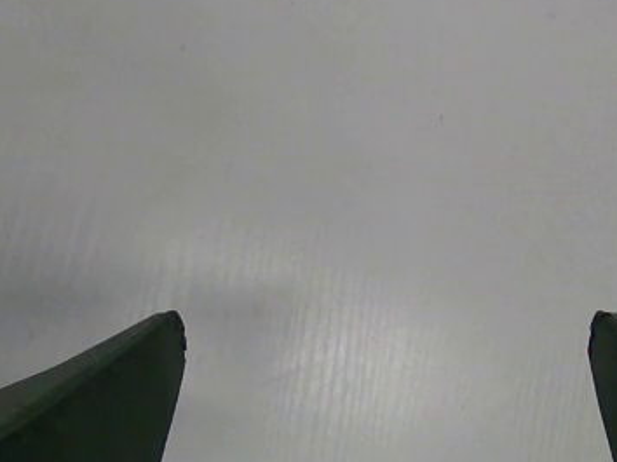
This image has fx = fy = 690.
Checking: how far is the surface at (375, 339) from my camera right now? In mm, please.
277 mm
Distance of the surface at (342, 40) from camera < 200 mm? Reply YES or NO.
NO
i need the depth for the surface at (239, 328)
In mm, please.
264 mm
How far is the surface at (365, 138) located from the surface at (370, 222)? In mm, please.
35 mm
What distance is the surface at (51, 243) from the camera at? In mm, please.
249 mm
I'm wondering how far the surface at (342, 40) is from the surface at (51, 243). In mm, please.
137 mm
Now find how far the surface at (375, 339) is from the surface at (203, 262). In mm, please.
75 mm
